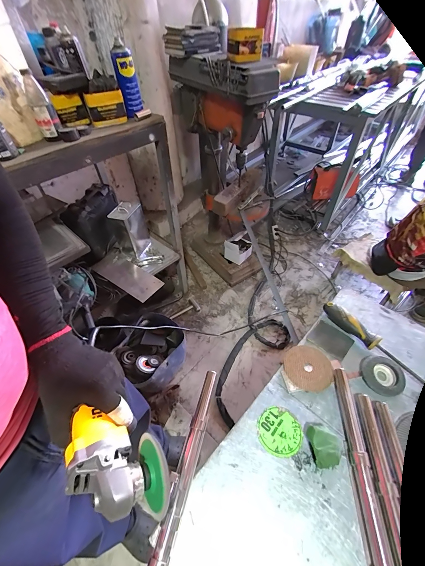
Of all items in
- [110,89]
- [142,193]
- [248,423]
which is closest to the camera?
[248,423]

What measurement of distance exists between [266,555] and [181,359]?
101.0cm

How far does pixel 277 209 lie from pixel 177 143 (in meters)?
1.011

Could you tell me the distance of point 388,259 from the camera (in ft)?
4.518

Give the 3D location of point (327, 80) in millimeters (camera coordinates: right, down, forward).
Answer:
(855, -1500, 1873)

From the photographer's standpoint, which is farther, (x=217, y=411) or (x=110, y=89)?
(x=217, y=411)

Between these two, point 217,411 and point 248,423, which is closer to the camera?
point 248,423

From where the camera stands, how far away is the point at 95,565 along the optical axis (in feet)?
2.937

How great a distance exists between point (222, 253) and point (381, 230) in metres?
1.430

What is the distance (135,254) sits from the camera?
1383 mm

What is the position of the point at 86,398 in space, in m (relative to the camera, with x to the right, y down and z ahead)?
(-0.174, 0.158, 0.348)

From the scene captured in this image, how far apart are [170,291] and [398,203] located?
2.229 meters

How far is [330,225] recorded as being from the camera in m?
2.248

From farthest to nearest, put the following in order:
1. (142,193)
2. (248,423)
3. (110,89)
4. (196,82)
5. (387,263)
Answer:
(142,193) > (387,263) > (196,82) > (110,89) > (248,423)

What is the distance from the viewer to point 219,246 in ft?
5.944

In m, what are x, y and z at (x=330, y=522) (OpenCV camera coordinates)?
(0.149, 0.301, 0.318)

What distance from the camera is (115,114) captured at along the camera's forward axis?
2.803 feet

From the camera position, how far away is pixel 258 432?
386 mm

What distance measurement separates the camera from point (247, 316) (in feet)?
5.207

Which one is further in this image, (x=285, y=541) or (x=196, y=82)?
(x=196, y=82)

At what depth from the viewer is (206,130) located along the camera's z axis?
1.339 meters

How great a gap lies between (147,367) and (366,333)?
0.977m

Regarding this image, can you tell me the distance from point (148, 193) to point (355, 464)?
2136 millimetres
